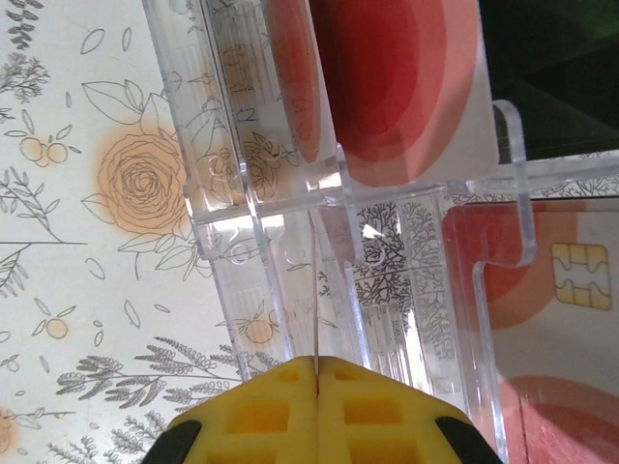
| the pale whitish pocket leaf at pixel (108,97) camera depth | 6 in |
